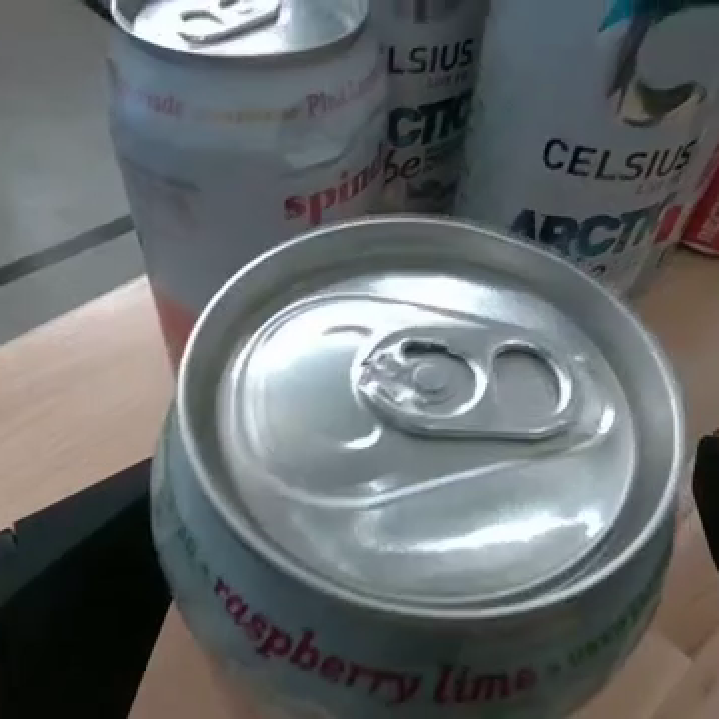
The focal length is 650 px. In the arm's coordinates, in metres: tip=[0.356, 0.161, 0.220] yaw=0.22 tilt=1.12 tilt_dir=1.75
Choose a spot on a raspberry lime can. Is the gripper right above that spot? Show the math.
Raspberry lime can: at (418, 490)
Going straight down, the gripper lands at: (433, 477)
Error right in the picture ≈ -0.007 m
Error up in the picture ≈ -0.022 m
Picture right, in the arm's axes = (cos(yaw), sin(yaw)) = (cos(0.22), sin(0.22)) = (0.976, 0.218)
Picture up, in the arm's axes = (-sin(yaw), cos(yaw)) = (-0.218, 0.976)
Move = error right × picture right + error up × picture up = -0.007 × (0.976, 0.218) + (-0.022) × (-0.218, 0.976) = (-0.002, -0.023) m
Goal = tip + move = (0.356, 0.161) + (-0.002, -0.023) = (0.354, 0.138) m
Length of the move = √((-0.002)² + (-0.023)²) = 0.023 m
Lined up (within 0.02 m)? 0.023 ≥ 0.02, so no
